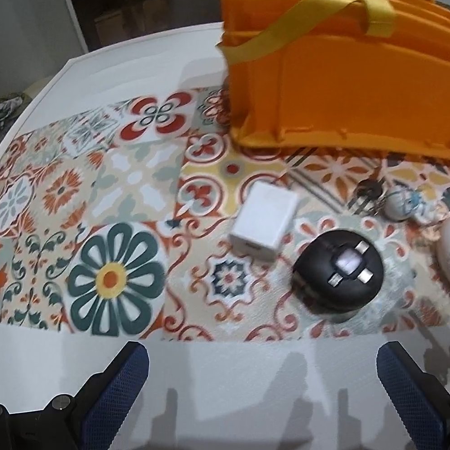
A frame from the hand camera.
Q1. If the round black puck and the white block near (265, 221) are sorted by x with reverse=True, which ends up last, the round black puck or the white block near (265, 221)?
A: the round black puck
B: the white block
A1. B

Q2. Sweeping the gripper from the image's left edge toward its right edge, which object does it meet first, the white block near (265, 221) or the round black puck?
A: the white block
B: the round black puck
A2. A

